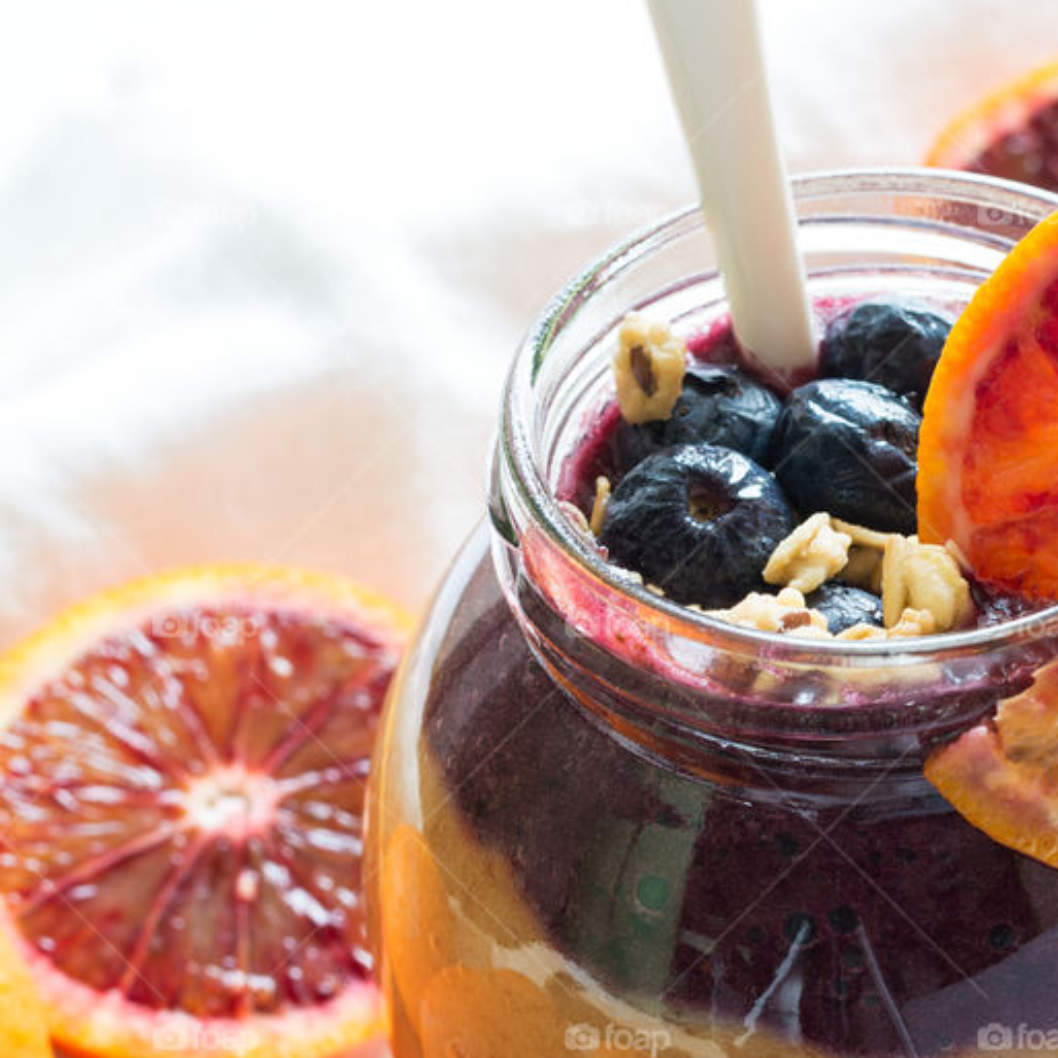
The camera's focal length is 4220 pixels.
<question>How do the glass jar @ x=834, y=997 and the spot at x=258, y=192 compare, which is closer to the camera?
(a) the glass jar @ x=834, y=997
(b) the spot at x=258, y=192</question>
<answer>a</answer>
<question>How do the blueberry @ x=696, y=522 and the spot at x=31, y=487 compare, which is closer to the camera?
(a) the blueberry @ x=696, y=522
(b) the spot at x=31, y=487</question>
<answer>a</answer>
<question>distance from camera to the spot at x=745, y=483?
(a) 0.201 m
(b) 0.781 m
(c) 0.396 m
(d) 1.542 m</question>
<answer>c</answer>
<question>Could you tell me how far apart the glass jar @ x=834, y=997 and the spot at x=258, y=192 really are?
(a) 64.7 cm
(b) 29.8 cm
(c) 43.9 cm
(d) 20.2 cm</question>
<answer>d</answer>
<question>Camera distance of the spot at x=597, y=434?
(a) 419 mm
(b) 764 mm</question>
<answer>a</answer>
